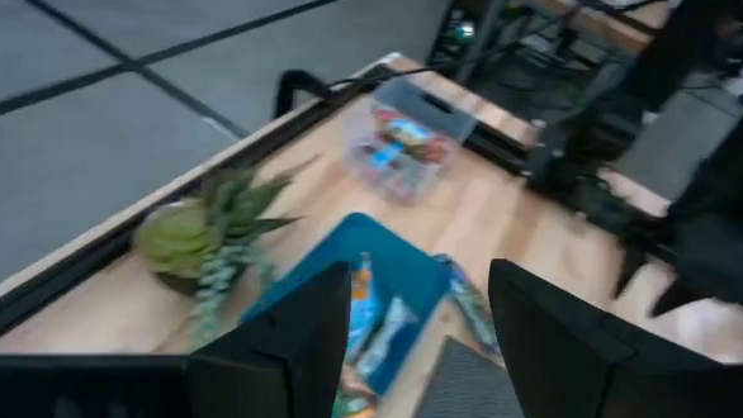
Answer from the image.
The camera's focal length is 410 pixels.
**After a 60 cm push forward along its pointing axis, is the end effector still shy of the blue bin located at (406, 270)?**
no

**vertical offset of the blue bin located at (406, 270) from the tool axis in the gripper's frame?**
down by 15.6 cm

